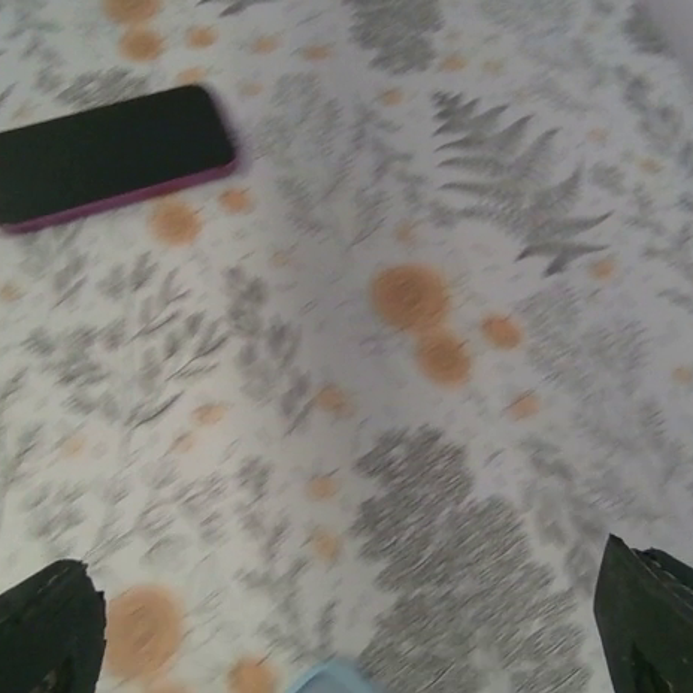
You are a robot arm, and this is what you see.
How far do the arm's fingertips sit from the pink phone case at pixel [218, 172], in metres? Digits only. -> 0.335
